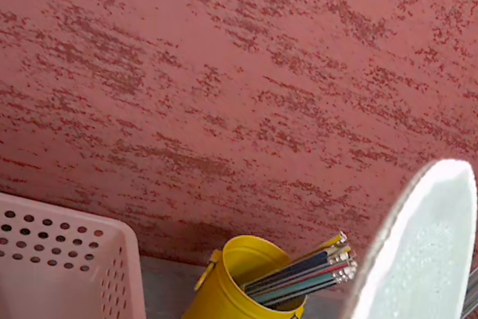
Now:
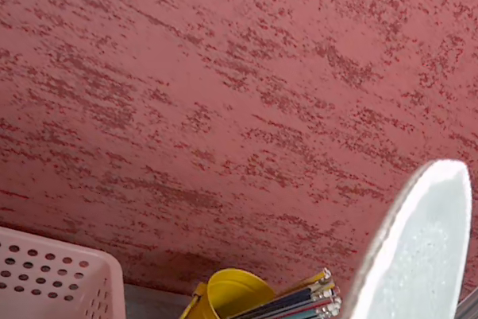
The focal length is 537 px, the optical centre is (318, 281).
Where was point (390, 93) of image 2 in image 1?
[403, 50]
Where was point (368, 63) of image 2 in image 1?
[381, 18]
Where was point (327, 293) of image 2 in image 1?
[343, 256]
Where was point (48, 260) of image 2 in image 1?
[63, 230]
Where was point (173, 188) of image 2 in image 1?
[185, 156]
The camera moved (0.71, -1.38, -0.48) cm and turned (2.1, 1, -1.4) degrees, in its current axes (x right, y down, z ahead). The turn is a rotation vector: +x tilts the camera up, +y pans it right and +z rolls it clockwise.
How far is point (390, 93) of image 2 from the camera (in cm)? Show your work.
Same point in image 1: (403, 50)
Lens distortion: small, but non-square pixels can throw off triangulation
Depth ≈ 55.2 cm
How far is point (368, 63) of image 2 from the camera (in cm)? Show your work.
Same point in image 1: (381, 18)
Lens distortion: small, but non-square pixels can throw off triangulation
Depth ≈ 52.0 cm
